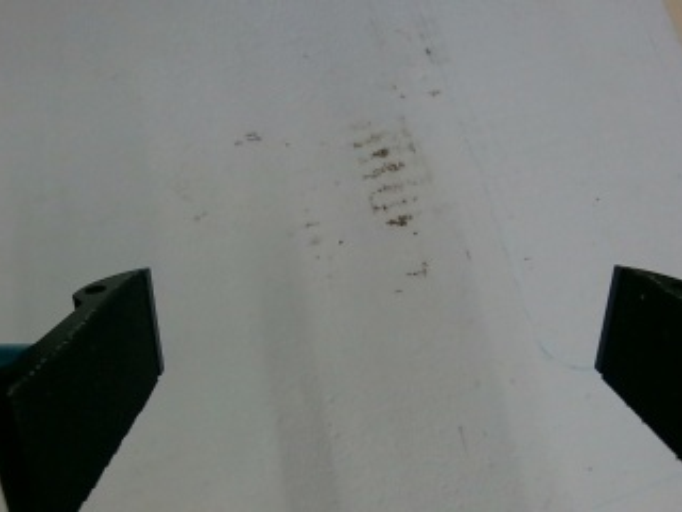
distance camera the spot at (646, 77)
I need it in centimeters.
Approx. 35.0 cm.

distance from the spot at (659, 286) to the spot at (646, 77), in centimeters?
Approx. 34.7 cm.

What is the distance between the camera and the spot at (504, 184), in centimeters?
Approx. 30.7 cm.

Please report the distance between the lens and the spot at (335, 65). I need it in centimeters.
Approx. 30.4 cm.

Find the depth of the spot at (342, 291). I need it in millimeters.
Approx. 271 mm.

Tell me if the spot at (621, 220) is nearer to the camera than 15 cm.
Nope.

